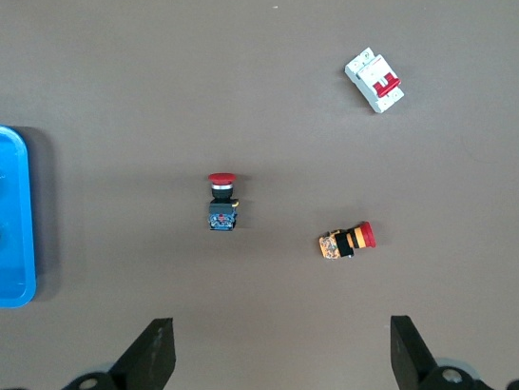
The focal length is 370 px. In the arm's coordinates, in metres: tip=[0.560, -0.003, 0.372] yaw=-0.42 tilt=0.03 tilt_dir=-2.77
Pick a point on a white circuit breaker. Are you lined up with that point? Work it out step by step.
White circuit breaker: at (368, 70)
Where the gripper would land: (302, 193)
Offset right in the picture ≈ 0.084 m
Offset up in the picture ≈ 0.161 m
Picture right, in the arm's axes = (cos(yaw), sin(yaw)) = (cos(-0.42), sin(-0.42)) = (0.913, -0.408)
Picture up, in the arm's axes = (-sin(yaw), cos(yaw)) = (0.408, 0.913)
Move = offset right × picture right + offset up × picture up = 0.084 × (0.913, -0.408) + 0.161 × (0.408, 0.913) = (0.142, 0.113) m
Goal = tip + move = (0.560, -0.003) + (0.142, 0.113) = (0.702, 0.110) m
Length of the move = √(0.142² + 0.113²) = 0.181 m
Lined up (within 0.02 m)? 0.181 ≥ 0.02, so no
